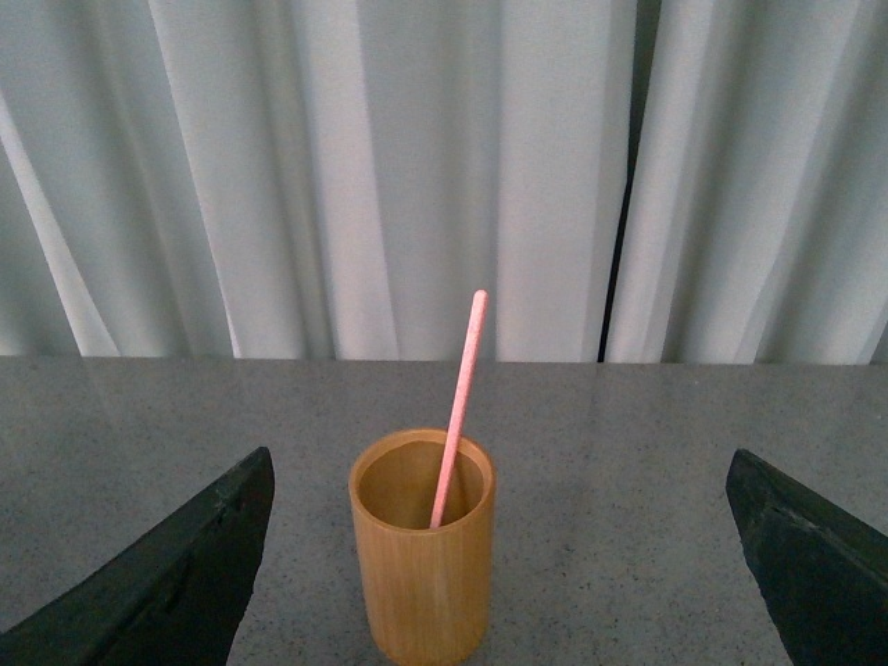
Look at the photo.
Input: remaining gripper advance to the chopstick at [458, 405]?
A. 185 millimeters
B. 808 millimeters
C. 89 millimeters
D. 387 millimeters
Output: A. 185 millimeters
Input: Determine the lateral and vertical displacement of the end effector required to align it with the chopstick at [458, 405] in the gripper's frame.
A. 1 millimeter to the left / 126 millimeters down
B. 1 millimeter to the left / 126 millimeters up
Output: A. 1 millimeter to the left / 126 millimeters down
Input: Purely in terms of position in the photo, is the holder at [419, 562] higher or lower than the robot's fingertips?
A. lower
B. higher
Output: A. lower
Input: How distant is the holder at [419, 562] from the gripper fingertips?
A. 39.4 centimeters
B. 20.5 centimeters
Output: B. 20.5 centimeters
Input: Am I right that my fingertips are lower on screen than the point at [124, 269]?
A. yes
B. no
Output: A. yes
